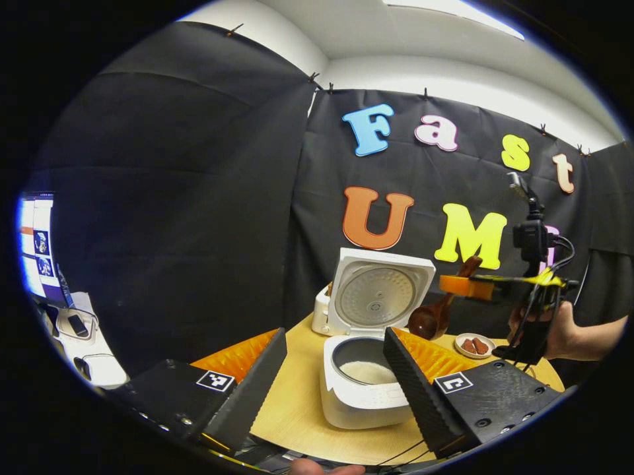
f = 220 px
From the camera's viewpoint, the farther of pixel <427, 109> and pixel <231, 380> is pixel <427, 109>.
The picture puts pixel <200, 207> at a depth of 62.2 centimeters.
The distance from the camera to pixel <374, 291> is 42.4 centimeters.
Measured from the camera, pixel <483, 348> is 49.3 centimeters away.
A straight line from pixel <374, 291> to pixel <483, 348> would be 59.7 centimeters long.
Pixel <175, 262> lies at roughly 57.5 centimeters from the camera.
